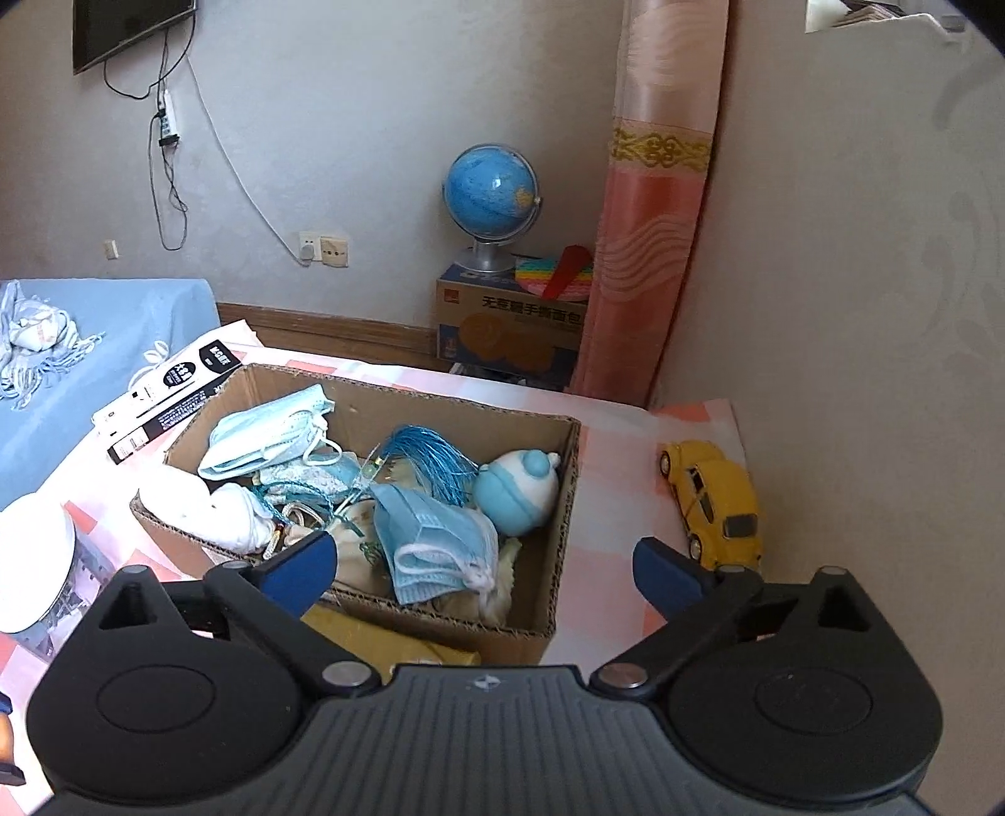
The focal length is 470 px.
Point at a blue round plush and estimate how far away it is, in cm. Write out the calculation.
Location: (514, 496)
Edges: (513, 537), (516, 451)
Span in the image = √((516 - 513)² + (537 - 451)²) = 86 px
True span ≈ 4.8 cm
Distance from the camera = focal length · true span / span in the image = 470 · 4.8 / 86 = 26.2 cm
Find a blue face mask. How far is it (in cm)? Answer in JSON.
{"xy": [434, 540], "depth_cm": 17.9}
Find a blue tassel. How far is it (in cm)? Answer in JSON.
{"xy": [428, 462], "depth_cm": 28.2}
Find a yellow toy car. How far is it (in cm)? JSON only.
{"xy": [713, 499], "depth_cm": 26.6}
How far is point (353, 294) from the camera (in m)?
1.315
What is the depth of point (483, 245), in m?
1.002
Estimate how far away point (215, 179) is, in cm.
112.3
